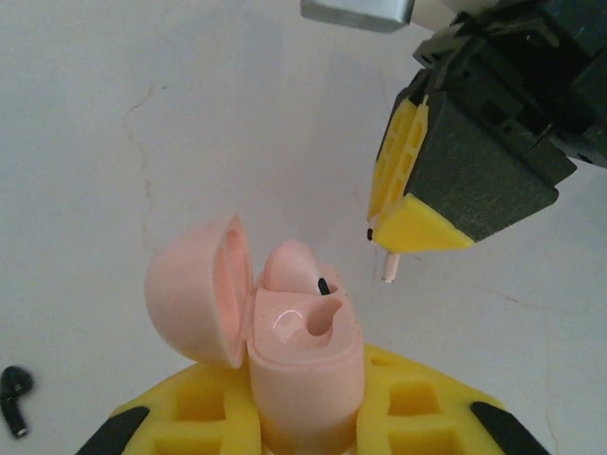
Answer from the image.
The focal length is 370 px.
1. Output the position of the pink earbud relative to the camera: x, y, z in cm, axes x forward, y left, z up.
8.0, 0.3, -1.0
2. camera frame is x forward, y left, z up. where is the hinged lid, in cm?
6.0, 1.7, -0.9
